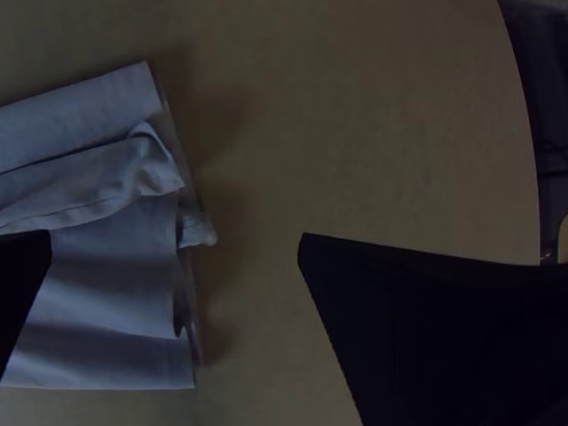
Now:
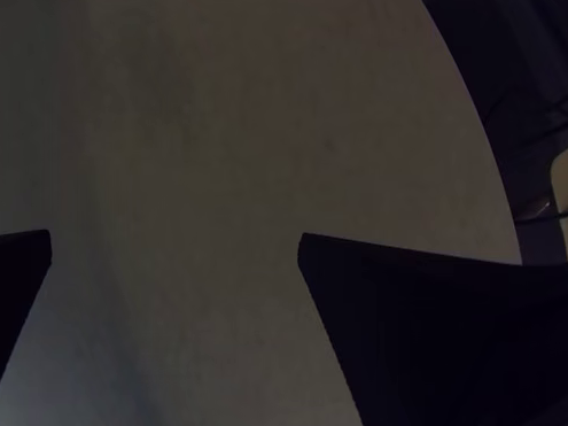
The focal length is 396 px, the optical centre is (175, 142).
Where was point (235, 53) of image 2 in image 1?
[358, 66]
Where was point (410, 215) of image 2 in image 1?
[470, 257]
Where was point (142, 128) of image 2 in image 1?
[258, 126]
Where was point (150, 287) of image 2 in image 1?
[240, 296]
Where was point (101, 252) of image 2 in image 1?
[194, 254]
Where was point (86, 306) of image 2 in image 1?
[167, 308]
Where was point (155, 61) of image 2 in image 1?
[279, 54]
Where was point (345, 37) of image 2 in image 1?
[452, 76]
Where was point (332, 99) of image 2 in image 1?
[433, 135]
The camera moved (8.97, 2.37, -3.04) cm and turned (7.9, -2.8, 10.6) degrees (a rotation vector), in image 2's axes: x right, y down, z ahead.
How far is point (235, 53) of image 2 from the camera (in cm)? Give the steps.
Same point in image 1: (358, 66)
Lens distortion: too large to triangulate
Estimated depth: about 28.9 cm
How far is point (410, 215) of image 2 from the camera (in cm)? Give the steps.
Same point in image 1: (470, 257)
Lens distortion: too large to triangulate
Estimated depth: about 24.4 cm
